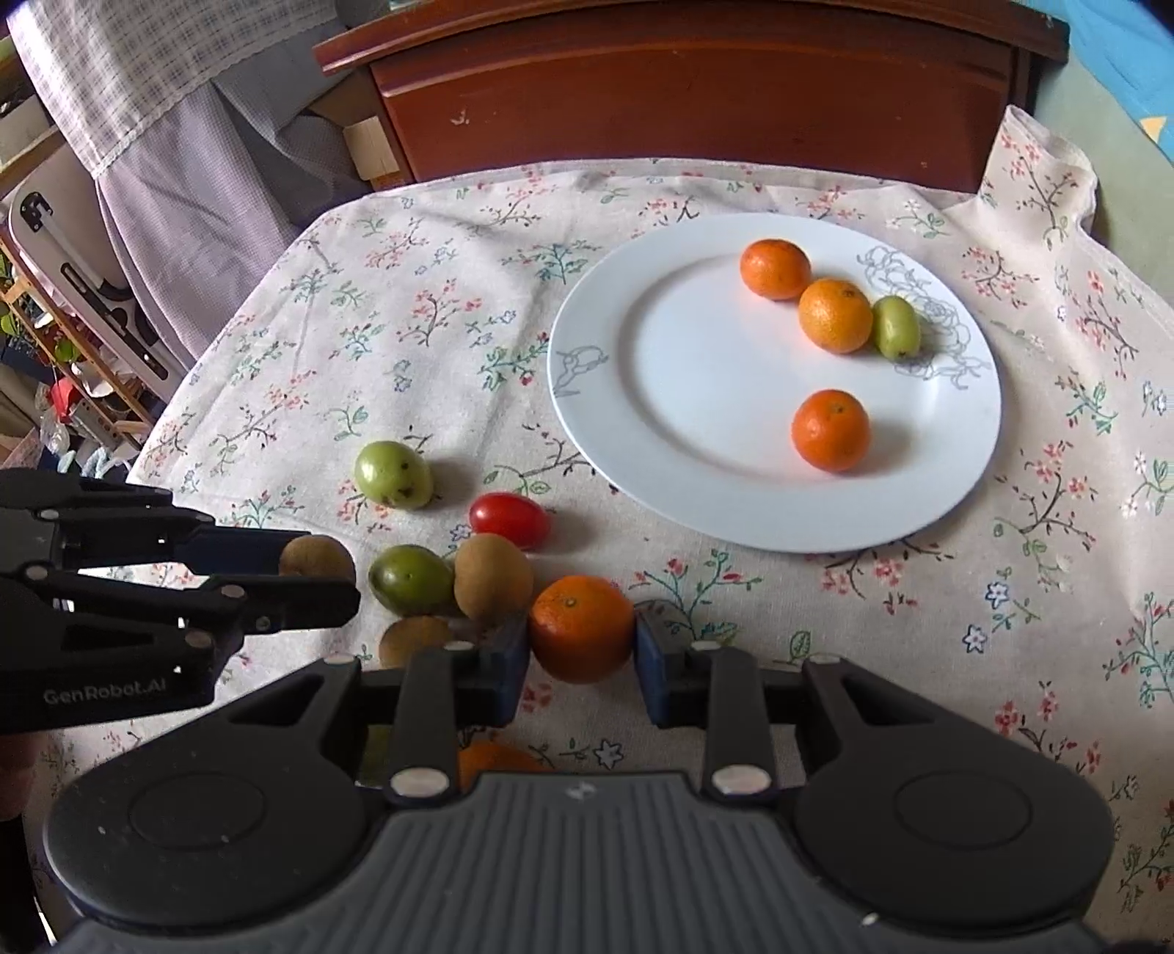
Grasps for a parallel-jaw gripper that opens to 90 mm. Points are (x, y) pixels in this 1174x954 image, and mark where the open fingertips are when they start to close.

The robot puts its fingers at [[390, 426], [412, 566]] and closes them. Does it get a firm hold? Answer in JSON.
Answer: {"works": false, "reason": "blocked"}

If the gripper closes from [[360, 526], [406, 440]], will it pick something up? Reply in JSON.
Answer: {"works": true}

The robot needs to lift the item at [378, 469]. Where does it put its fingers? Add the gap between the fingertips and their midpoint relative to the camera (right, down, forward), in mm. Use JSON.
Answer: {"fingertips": [[390, 531], [409, 442]], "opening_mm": 45, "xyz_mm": [-76, -4, 224]}

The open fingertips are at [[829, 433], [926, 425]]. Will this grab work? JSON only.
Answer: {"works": false, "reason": "finger_hits_object"}

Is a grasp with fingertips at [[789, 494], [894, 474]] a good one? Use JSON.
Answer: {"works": false, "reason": "slips"}

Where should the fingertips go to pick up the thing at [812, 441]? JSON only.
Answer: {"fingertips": [[765, 426], [891, 465]]}

